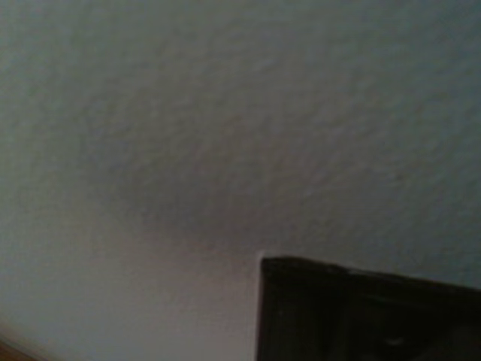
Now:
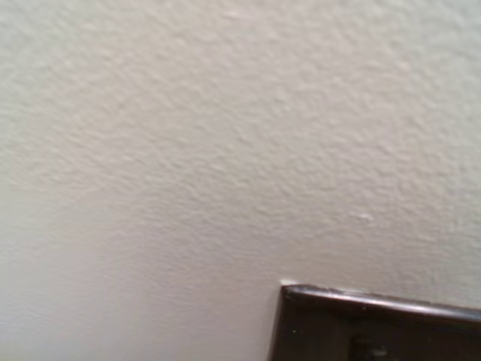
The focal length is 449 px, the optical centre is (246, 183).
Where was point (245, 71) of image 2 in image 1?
out of view
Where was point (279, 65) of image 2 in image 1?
out of view
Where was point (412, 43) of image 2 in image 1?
out of view
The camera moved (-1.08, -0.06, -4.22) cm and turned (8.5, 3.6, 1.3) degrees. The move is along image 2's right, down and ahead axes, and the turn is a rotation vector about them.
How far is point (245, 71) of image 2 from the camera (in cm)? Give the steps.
Match in image 1: out of view, so can't triangulate
Depth by eye ≈ 8.5 cm
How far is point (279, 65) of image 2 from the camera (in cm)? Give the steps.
Match in image 1: out of view, so can't triangulate
Depth by eye ≈ 8.4 cm
